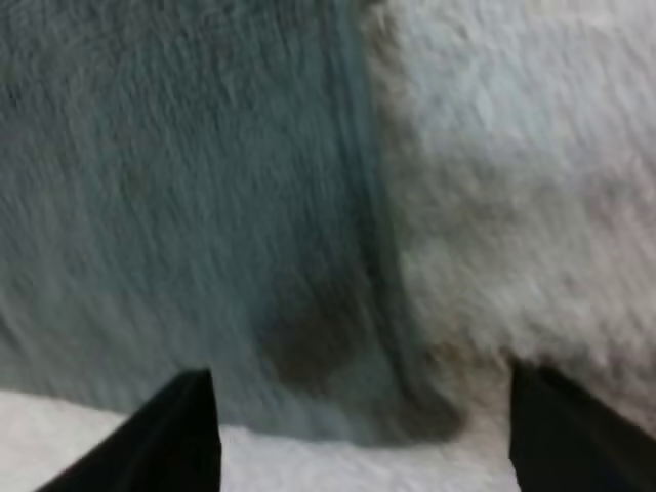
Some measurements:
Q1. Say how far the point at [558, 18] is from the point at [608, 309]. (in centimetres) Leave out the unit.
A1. 4.5

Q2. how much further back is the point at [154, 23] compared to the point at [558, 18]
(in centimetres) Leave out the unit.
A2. 3.7

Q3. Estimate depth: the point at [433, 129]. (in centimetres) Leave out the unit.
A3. 10.2

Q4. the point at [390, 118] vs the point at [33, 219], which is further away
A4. point at [33, 219]

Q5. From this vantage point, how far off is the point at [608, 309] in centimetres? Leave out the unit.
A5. 9.9

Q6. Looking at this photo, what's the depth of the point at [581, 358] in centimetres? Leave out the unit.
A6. 10.5

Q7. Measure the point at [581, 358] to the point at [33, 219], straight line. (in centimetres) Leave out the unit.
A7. 14.3

